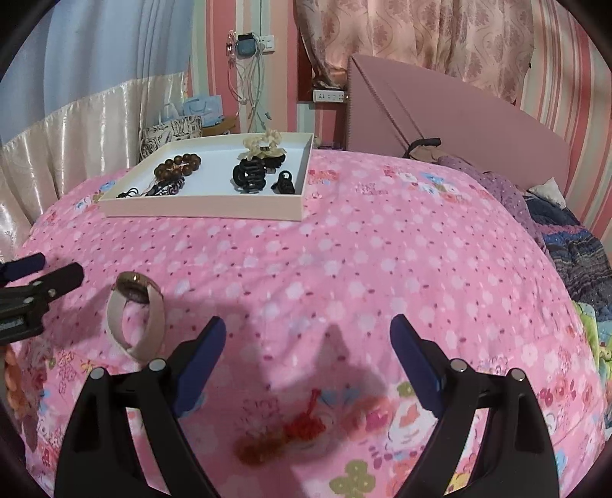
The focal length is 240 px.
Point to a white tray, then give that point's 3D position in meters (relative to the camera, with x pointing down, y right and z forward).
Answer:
[203, 211], at (-0.049, -0.126, 0.266)

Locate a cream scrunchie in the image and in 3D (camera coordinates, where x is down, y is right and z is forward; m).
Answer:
(263,144), at (-0.183, -0.073, 0.369)

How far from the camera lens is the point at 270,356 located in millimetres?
153

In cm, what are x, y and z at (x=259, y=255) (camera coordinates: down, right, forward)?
(0.4, -4.6, 22.9)

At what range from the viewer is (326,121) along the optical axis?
1059mm

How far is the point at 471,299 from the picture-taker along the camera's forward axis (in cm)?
18.2

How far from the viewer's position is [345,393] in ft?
0.437

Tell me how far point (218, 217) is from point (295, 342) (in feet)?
0.603

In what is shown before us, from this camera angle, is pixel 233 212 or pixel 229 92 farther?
pixel 229 92

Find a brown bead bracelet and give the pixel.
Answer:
[178,166]

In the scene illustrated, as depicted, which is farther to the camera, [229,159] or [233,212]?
[229,159]

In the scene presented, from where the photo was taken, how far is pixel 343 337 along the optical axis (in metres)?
0.165

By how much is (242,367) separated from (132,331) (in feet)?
0.354

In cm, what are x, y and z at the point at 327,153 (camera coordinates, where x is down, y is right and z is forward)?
(-18.3, 4.1, 41.6)

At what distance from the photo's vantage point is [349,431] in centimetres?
11.3

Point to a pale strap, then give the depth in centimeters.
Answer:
(135, 318), 16.5 centimeters

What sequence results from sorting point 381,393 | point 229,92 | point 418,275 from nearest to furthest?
point 381,393 < point 418,275 < point 229,92

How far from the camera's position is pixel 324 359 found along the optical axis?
0.152 meters

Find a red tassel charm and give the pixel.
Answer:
(306,421)

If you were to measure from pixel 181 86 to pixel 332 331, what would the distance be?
1304 mm

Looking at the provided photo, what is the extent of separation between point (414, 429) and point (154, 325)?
0.197m

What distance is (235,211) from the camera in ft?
0.866
